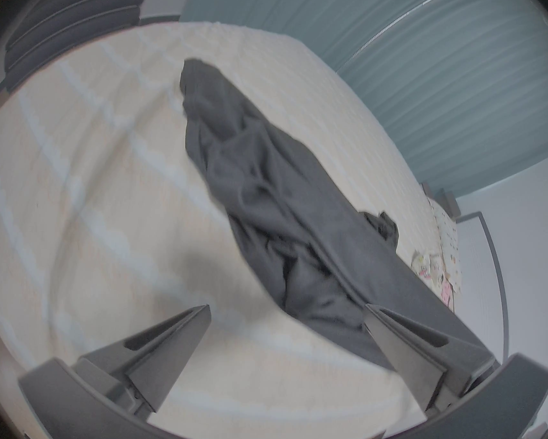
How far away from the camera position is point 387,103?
3.307ft

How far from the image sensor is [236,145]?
0.570 feet

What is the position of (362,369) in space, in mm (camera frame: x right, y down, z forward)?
(129, 222, 173)

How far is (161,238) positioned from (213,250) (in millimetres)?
43

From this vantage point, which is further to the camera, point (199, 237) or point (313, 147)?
point (313, 147)

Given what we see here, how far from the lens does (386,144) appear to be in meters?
0.74

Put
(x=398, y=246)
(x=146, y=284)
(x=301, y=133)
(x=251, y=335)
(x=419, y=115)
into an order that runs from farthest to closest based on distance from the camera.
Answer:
(x=419, y=115)
(x=398, y=246)
(x=301, y=133)
(x=251, y=335)
(x=146, y=284)

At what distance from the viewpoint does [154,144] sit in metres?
0.14

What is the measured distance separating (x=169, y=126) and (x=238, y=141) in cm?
8.2

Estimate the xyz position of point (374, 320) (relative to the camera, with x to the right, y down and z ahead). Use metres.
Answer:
(0.053, 0.054, 0.071)

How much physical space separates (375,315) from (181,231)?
0.480 ft

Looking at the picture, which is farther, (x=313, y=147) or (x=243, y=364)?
(x=313, y=147)

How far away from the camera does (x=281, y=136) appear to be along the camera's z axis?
8.17 inches

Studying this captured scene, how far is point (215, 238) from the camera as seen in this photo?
5.54 inches

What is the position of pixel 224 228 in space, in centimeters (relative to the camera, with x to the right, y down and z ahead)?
(-4.5, 0.8, 14.9)

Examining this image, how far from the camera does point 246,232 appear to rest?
0.15m

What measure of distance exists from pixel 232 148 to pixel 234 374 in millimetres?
214

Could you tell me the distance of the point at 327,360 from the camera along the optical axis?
0.498ft

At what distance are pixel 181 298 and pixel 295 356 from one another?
0.12 m

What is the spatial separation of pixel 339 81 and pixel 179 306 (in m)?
1.09

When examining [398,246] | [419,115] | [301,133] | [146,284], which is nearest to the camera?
[146,284]

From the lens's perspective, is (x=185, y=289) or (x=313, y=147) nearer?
(x=185, y=289)

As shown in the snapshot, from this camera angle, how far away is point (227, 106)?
0.18m
